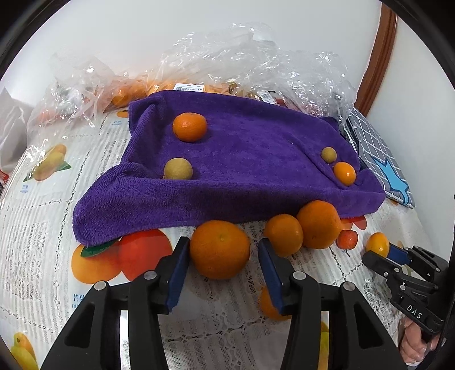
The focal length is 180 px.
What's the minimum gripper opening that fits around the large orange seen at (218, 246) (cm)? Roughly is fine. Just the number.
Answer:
4
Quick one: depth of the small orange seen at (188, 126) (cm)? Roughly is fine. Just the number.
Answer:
18
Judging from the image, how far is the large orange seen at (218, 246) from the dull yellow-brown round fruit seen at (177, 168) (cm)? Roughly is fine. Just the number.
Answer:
8
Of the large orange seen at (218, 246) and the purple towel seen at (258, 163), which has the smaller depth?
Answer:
large orange
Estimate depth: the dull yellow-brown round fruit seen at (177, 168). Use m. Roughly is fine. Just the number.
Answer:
0.14
